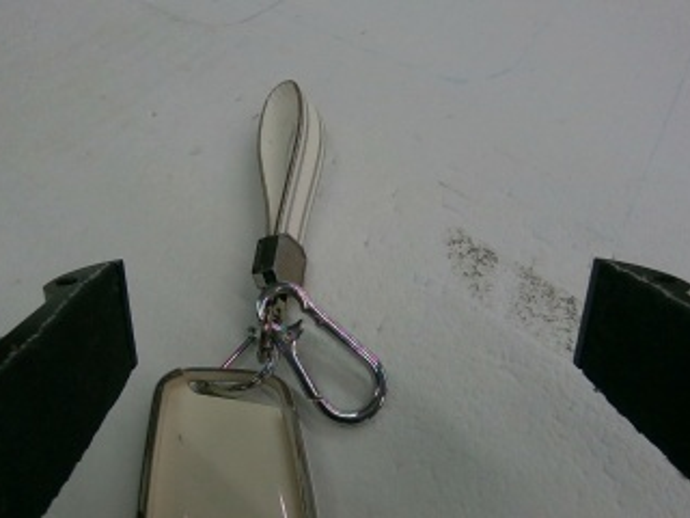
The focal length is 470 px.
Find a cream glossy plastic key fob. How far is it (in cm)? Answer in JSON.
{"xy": [229, 447], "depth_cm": 11.4}
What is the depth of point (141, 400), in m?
0.13
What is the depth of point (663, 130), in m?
0.21
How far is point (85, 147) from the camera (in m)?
0.19
